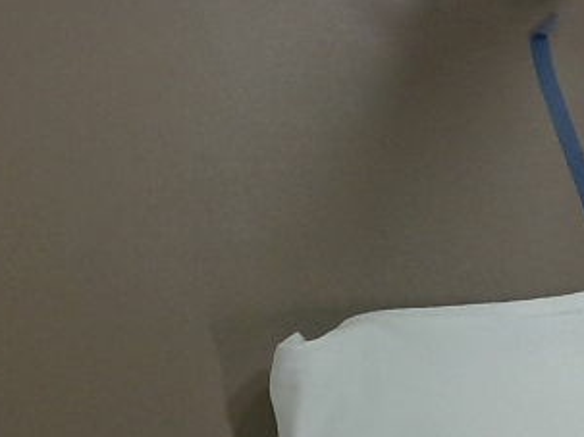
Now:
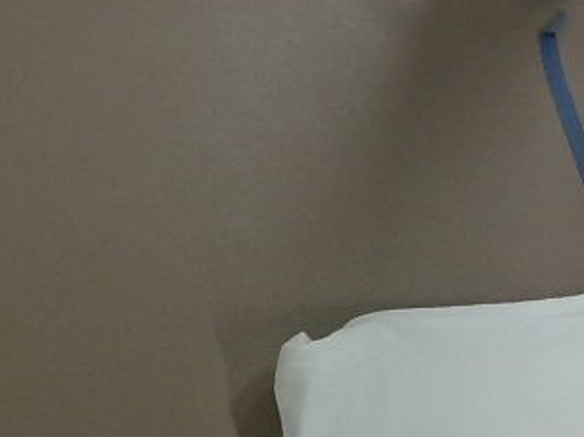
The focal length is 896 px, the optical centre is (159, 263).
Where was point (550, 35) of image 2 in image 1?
[541, 37]
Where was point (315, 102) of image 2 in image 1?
[308, 105]
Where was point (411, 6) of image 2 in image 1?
[403, 9]
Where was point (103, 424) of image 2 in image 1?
[99, 425]
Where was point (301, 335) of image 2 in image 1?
[296, 336]
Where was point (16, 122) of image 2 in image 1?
[12, 125]
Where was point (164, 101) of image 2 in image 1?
[159, 104]
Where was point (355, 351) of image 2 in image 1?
[350, 351]
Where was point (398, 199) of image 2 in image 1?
[391, 200]
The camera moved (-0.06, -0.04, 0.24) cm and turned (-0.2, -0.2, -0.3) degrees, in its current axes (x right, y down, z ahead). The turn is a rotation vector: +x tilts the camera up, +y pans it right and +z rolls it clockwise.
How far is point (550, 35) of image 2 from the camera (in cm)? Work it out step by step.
Same point in image 1: (541, 37)
Lens distortion: small
Without the rotation = (541, 37) rotated by (0.2, 0.2, 0.3) degrees = (546, 35)
Disparity in x = 546 - 550 = -4 px, too small to triangulate
Depth by eye ≈ 41.7 cm
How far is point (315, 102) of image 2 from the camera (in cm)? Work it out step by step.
Same point in image 1: (308, 105)
Lens distortion: small
Without the rotation = (308, 105) rotated by (0.2, 0.2, 0.3) degrees = (312, 102)
Disparity in x = 312 - 315 = -3 px, too small to triangulate
Depth by eye ≈ 37.4 cm
